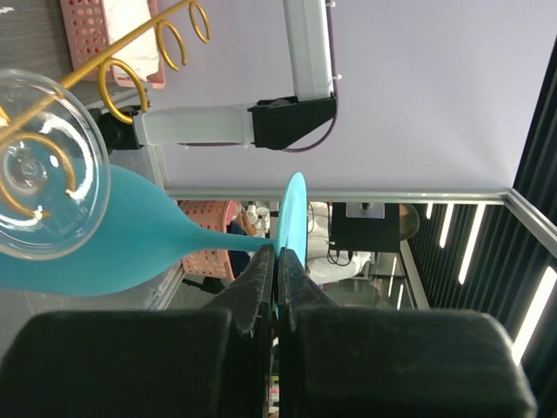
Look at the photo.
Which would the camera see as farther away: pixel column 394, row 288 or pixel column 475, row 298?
Pixel column 394, row 288 is deeper.
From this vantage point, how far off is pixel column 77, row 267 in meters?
Close to 0.18 m.
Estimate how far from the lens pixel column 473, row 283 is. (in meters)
About 3.74 m.
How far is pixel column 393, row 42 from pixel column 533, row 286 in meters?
It comes to 2.88 m.
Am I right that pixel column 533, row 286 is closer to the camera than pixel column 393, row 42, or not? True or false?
False.
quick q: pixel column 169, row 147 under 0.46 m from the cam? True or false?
False.
